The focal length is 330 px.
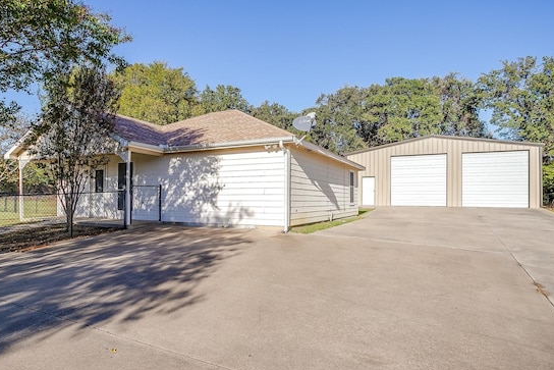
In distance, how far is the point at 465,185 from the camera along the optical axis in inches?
865

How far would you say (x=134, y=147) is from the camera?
10.2m

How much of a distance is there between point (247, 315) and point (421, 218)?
42.5 feet

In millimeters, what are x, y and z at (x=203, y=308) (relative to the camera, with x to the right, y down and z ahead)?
(-850, 1415, 3747)

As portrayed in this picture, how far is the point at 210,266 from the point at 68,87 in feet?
22.4

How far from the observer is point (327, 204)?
13.4 metres

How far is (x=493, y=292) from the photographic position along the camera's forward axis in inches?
176

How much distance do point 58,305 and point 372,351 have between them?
3.53 metres

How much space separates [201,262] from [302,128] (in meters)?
5.68

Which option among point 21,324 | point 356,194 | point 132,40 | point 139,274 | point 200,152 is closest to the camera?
point 21,324

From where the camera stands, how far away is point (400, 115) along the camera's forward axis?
3967cm

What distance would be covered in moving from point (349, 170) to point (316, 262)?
1153cm

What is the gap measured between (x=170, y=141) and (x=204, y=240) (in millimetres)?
5560

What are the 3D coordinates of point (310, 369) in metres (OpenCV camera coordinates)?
(0.25, 1.40, 2.49)

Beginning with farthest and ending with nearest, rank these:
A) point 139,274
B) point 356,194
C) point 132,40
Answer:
point 356,194, point 132,40, point 139,274

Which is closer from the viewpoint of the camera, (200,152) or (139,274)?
(139,274)

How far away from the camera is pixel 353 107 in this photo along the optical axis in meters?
43.6

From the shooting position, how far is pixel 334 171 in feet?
47.3

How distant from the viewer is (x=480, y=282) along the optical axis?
16.0 ft

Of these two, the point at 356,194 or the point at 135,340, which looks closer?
the point at 135,340

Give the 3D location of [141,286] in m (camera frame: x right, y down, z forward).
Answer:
(-1.89, 1.41, 4.50)

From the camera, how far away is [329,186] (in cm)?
1367

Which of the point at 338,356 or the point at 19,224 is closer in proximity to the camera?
the point at 338,356
